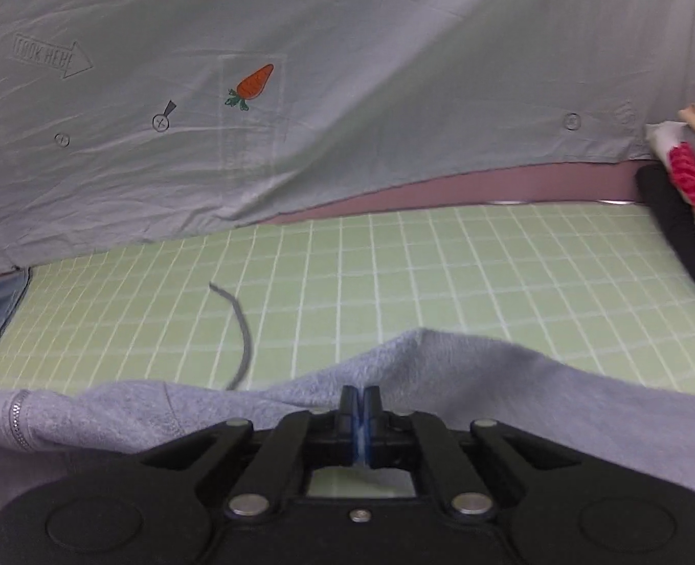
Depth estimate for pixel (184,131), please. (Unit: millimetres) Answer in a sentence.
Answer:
In camera coordinates, pixel (184,131) has a depth of 443 mm.
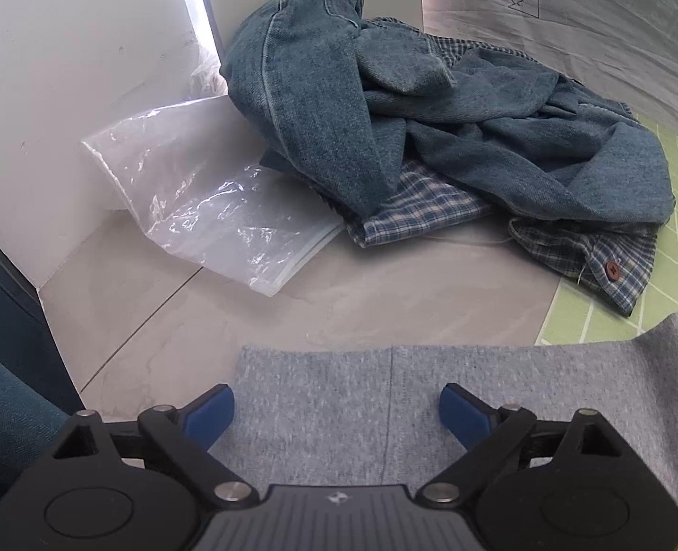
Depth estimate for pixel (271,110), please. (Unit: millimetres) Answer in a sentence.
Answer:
In camera coordinates, pixel (271,110) has a depth of 197 mm.
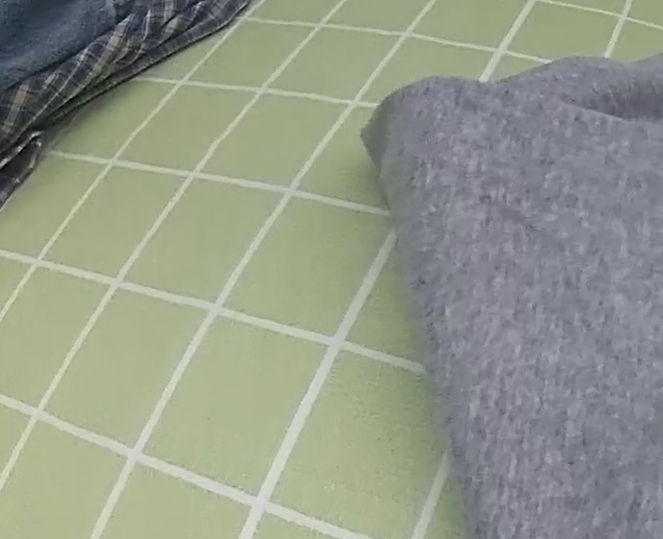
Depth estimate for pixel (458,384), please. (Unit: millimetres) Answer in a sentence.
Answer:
In camera coordinates, pixel (458,384) has a depth of 145 mm.
